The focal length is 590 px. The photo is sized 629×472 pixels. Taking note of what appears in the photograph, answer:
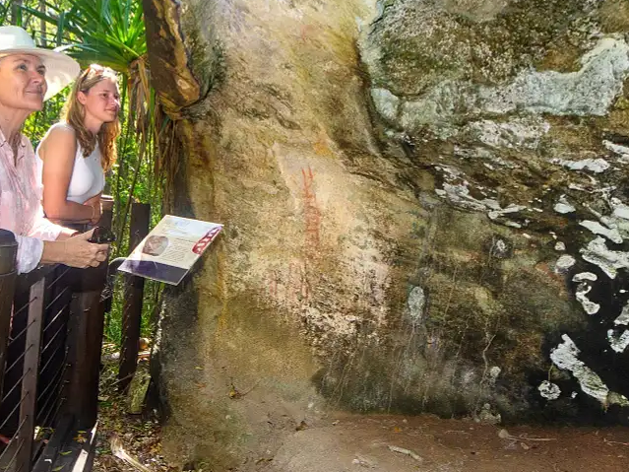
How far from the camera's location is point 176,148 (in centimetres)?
347

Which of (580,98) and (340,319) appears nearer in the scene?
(580,98)

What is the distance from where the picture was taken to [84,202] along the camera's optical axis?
9.96 feet

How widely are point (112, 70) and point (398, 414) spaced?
2573 millimetres

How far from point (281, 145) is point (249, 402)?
4.71 ft

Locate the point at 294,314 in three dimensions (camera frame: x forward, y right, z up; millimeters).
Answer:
(3304, -112, -440)

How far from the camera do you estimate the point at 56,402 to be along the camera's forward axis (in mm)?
2826

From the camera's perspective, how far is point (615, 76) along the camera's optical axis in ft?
7.54

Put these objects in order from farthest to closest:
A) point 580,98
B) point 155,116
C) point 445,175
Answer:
point 155,116 → point 445,175 → point 580,98

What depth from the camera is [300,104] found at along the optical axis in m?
2.99

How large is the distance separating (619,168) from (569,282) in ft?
2.29

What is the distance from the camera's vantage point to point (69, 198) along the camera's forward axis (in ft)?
9.67

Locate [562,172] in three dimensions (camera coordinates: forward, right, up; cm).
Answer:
(262, 109, 28)

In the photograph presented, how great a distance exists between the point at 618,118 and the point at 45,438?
2848 mm

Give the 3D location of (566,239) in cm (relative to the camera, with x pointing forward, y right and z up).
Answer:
(291, 123, -2)

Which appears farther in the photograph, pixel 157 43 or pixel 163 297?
pixel 163 297

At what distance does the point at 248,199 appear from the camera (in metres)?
3.28

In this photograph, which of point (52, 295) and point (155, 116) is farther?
point (155, 116)

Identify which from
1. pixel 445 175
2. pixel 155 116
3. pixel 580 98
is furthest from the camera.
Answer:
pixel 155 116

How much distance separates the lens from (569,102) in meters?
2.41

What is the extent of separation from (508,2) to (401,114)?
0.64 m

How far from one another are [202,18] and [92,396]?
6.42ft

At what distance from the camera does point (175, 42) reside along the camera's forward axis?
285 centimetres
